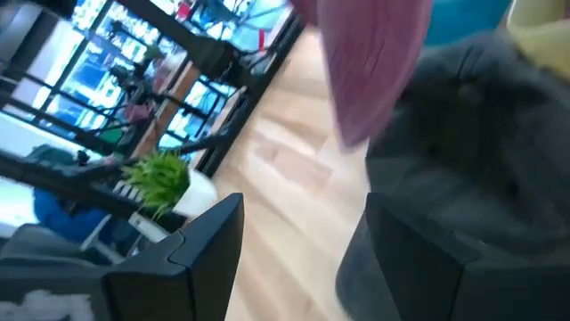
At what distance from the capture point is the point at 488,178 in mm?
189

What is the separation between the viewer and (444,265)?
0.063 metres

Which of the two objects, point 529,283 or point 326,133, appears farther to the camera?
point 326,133

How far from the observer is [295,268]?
1.143 ft

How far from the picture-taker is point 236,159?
0.606 m

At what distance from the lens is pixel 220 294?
0.079 m

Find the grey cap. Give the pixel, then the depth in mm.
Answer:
(471, 169), 204 mm

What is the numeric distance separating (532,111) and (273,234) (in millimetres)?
319

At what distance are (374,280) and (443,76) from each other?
0.163 m

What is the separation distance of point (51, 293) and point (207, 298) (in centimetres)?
4.0

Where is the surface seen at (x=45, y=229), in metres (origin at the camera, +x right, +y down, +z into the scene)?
(-1.412, 0.409, 1.709)

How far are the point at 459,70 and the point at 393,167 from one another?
8.5cm

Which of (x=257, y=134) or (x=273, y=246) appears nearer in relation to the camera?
(x=273, y=246)

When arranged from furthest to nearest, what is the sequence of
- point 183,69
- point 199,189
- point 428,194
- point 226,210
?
point 183,69 → point 199,189 → point 428,194 → point 226,210

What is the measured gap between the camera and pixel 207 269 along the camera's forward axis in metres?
0.068

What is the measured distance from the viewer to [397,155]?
248mm

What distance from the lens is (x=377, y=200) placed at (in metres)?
0.098

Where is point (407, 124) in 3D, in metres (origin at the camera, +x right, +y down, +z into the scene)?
(0.107, -0.031, 0.249)
